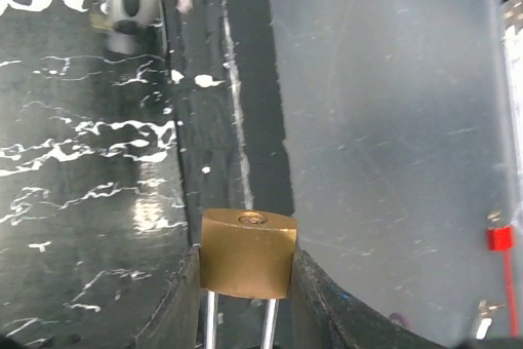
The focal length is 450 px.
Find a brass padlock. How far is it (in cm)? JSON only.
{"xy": [247, 237], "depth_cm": 13.5}
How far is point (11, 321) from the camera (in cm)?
37.1
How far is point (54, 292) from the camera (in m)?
0.386
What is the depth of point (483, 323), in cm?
58.1
